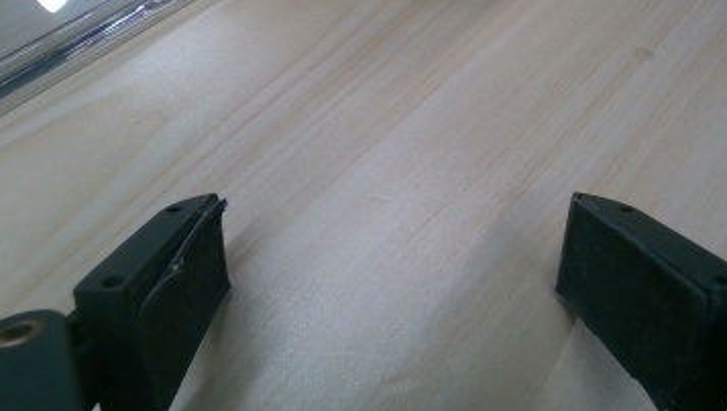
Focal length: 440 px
Comparing the spot at pixel (410, 224) with the spot at pixel (145, 13), the object at greater depth is the spot at pixel (145, 13).
The range from the camera to the spot at pixel (377, 62) is 0.136 m.
Between the spot at pixel (497, 80) and the spot at pixel (53, 182), the object deeper in the scene is the spot at pixel (497, 80).
In this photo, of the spot at pixel (668, 5) and the spot at pixel (394, 296), the more distant one is the spot at pixel (668, 5).
A straight line from the spot at pixel (377, 62) to the spot at pixel (410, 224) would be 0.056 m long.
